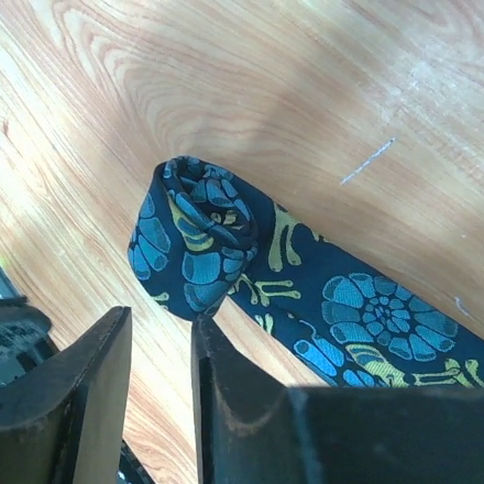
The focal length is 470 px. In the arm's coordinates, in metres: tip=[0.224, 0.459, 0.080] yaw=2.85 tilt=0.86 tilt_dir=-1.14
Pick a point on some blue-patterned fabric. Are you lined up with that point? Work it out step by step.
Blue-patterned fabric: at (219, 242)
Going straight down, the gripper lands at: (208, 295)
Gap right in the image ≈ 0.004 m
Gap up in the image ≈ 0.020 m
Image right, in the arm's axes = (cos(yaw), sin(yaw)) = (cos(2.85), sin(2.85)) = (-0.958, 0.287)
Image up, in the arm's axes = (-sin(yaw), cos(yaw)) = (-0.287, -0.958)
Move = gap right · image right + gap up · image up = 0.004 · (-0.958, 0.287) + 0.020 · (-0.287, -0.958) = (-0.010, -0.018) m
New position = tip + move = (0.224, 0.459) + (-0.010, -0.018) = (0.214, 0.441) m
Distance to move = √((-0.010)² + (-0.018)²) = 0.021 m
Lined up (within 0.02 m)? 0.021 ≥ 0.02, so no
